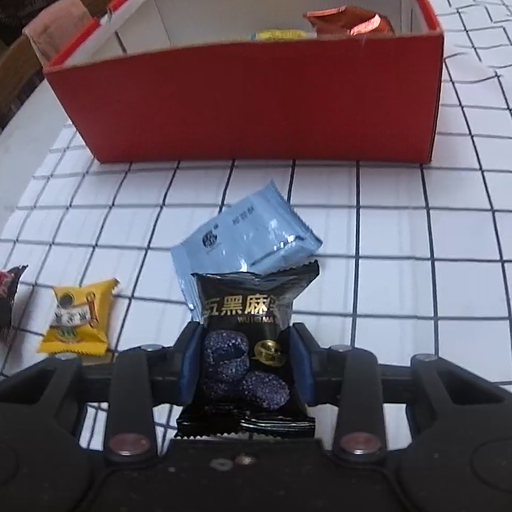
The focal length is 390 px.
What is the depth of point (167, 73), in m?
0.232
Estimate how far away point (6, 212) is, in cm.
33.7
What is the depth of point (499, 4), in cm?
38.5
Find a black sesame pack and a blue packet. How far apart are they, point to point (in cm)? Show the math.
Black sesame pack: at (244, 393), depth ≈ 12.2 cm
Blue packet: at (259, 234), depth ≈ 22.9 cm
Difference across the image ≈ 5.4 cm
Depth difference = 22.9 - 12.2 = 10.7 cm
Total distance = √(difference across the image² + depth difference²) = √(5.4² + 10.7²) = 12.0 cm
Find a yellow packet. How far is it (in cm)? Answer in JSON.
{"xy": [77, 328], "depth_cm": 21.9}
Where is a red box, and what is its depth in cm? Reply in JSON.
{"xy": [165, 79], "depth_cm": 23.6}
